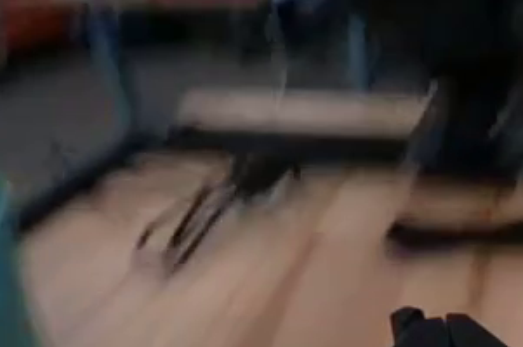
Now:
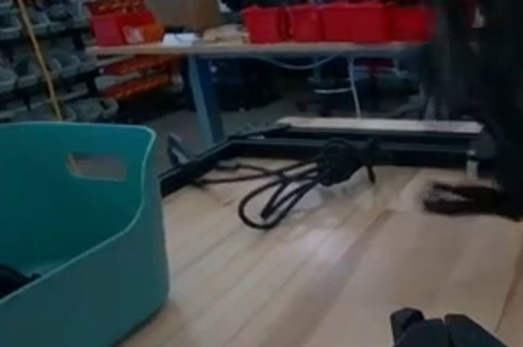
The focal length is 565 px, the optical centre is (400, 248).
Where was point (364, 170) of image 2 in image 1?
[287, 179]
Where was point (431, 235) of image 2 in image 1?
[371, 266]
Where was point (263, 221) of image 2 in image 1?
[169, 253]
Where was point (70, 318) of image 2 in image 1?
out of view
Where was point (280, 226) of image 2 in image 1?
[190, 260]
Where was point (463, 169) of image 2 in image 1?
[398, 172]
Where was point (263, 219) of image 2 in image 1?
[169, 251]
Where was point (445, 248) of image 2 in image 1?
[384, 291]
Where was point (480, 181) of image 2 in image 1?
[418, 190]
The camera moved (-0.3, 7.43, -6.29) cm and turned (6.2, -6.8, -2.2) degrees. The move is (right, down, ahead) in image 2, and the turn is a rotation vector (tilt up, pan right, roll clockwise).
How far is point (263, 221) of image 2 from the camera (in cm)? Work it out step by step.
Same point in image 1: (169, 253)
Lens distortion: small
Corrected for the turn = (169, 253) rotated by (-6.2, 6.8, 2.2) degrees = (242, 306)
Shift in y = 306 - 221 = 85 px
Pixels from centre = 306 - 248 = 58 px
Depth = (focal length * move down - pixels from centre * move ahead) / shift = (565 * 7.43 - 58 * (-6.29)) / 85 = (4197.95 - (-364.82)) / 85 = 4562.77 / 85 = 53.7 cm
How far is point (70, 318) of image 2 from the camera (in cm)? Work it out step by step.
Same point in image 1: out of view, so can't triangulate
Depth by eye: about 32.6 cm
